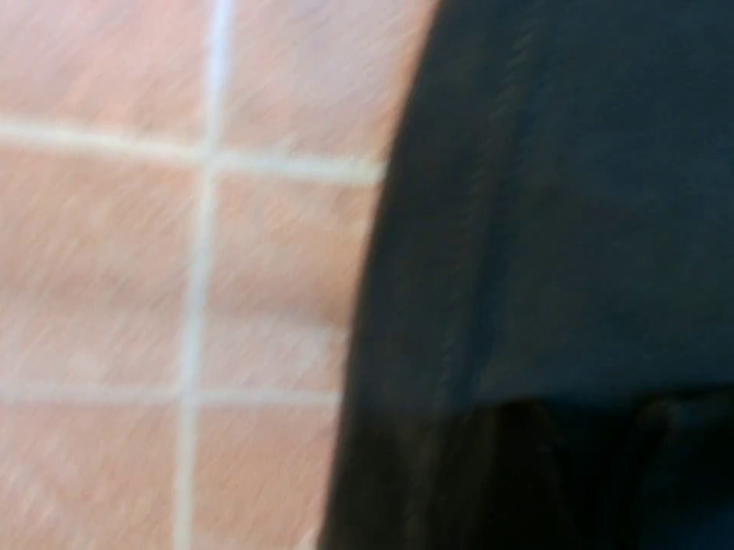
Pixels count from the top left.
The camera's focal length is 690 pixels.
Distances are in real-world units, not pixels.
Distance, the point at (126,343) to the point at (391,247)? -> 4.5 centimeters
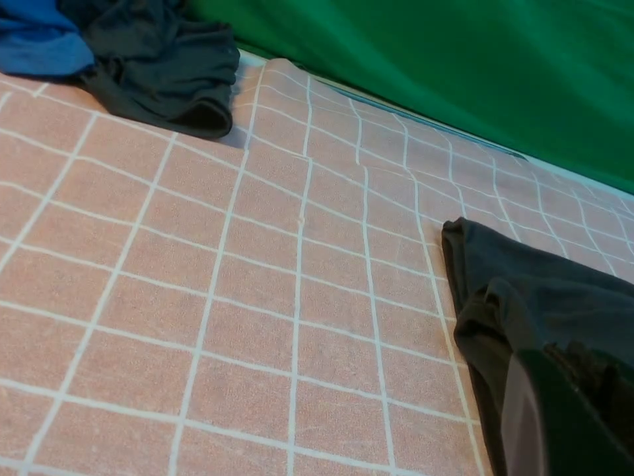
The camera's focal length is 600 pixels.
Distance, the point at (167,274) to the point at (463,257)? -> 20.3 centimeters
